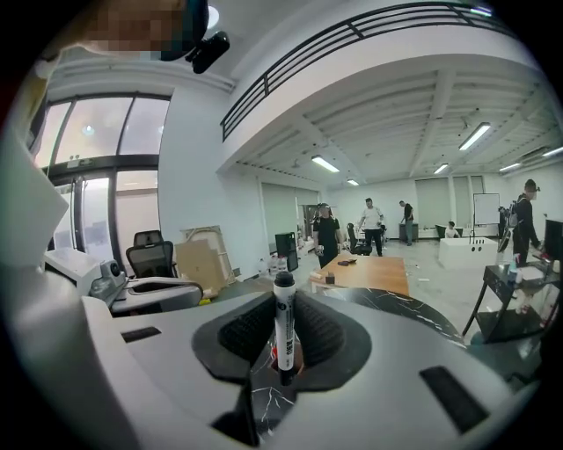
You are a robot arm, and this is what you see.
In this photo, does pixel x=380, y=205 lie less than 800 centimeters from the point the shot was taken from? Yes.
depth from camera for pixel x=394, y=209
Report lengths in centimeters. 455.4 centimeters.
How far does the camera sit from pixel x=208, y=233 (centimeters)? 252.6 centimeters.
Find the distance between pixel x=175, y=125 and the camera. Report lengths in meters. 1.977 meters.
